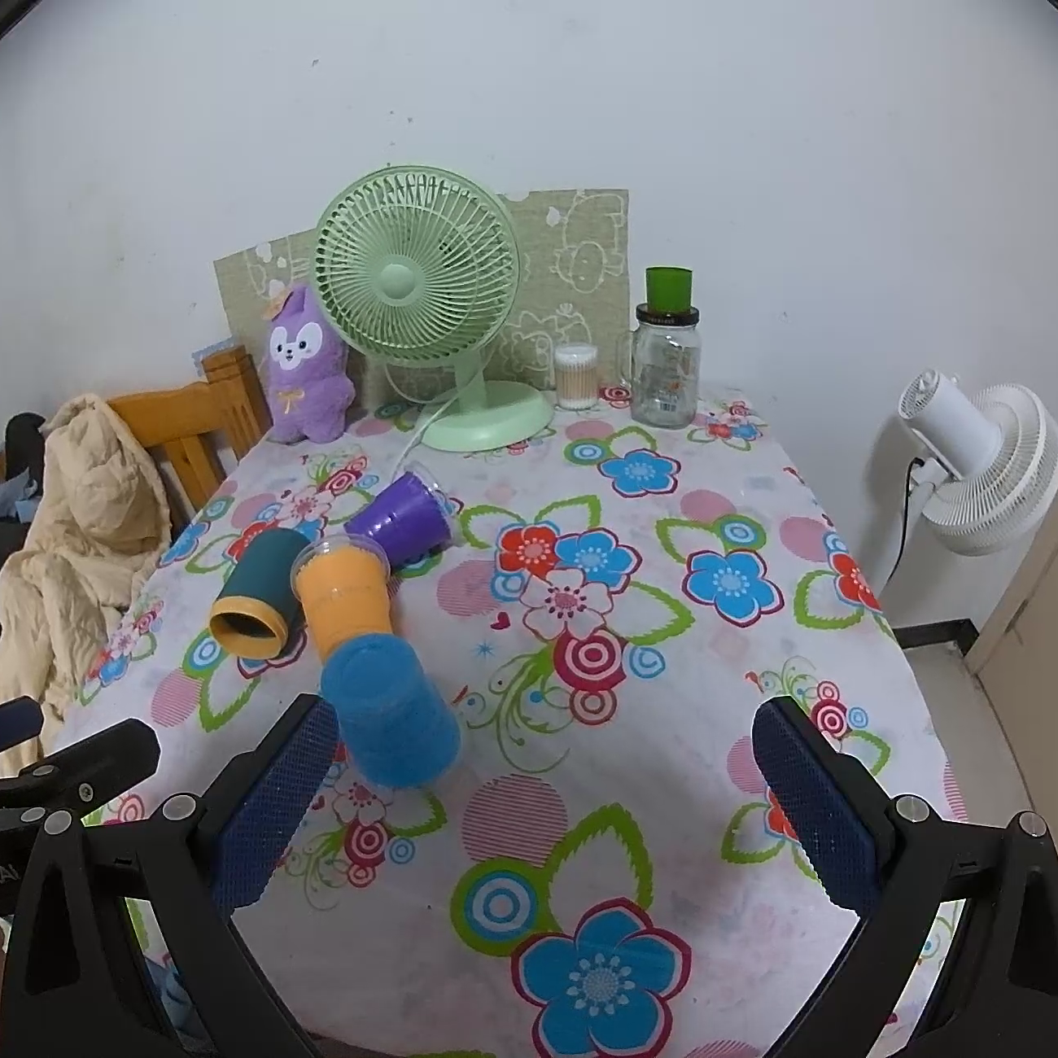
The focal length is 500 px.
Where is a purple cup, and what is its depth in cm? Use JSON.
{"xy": [406, 519], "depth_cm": 38.5}
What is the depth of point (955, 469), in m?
0.541
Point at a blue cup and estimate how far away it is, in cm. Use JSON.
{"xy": [396, 725], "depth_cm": 23.0}
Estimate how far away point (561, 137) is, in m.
0.461
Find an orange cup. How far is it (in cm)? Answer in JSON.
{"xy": [338, 574], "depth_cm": 32.0}
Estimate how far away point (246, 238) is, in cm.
52.0
